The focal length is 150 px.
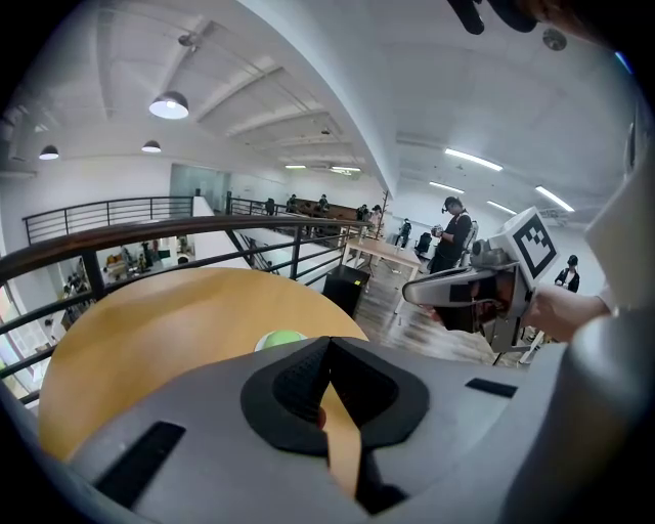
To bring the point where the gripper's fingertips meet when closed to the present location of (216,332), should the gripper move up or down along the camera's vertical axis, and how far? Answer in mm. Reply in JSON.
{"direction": "down", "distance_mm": 149}

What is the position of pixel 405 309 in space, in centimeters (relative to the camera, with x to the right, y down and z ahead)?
(120.1, 75.3, 218.1)

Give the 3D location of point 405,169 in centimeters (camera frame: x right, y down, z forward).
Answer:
(326.6, -385.4, 553.4)

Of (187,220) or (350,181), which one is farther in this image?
(350,181)

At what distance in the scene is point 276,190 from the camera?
7.000 metres

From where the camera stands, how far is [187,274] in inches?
22.39

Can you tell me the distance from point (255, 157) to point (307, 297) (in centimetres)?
804.7

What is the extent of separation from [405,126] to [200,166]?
680.3 cm

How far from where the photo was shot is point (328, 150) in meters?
5.589

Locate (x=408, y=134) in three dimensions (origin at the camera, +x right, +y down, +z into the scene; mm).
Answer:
(2236, -3503, 3273)

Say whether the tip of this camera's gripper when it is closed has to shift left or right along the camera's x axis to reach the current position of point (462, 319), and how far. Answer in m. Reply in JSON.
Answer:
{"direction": "right", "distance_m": 0.172}

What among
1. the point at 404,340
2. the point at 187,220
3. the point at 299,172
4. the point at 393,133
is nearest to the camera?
the point at 187,220

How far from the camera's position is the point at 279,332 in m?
0.422

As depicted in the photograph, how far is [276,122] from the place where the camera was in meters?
3.786

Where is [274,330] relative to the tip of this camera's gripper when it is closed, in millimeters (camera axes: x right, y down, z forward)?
(-169, 156, 321)

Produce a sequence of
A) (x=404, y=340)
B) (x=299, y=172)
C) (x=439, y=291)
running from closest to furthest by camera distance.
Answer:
1. (x=439, y=291)
2. (x=404, y=340)
3. (x=299, y=172)

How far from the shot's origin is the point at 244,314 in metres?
0.457

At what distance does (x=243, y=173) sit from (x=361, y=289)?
24.161 ft

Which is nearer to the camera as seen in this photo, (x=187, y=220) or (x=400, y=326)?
(x=187, y=220)

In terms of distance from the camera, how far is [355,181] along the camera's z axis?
608.5 cm

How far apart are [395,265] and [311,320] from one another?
4284mm

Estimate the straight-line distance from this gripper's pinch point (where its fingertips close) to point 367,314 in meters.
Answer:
1.992

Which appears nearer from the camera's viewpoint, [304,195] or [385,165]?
[385,165]

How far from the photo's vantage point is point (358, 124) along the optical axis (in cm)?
151.6

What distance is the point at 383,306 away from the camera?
2.183m

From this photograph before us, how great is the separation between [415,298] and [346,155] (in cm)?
691.4

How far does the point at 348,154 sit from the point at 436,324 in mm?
6420
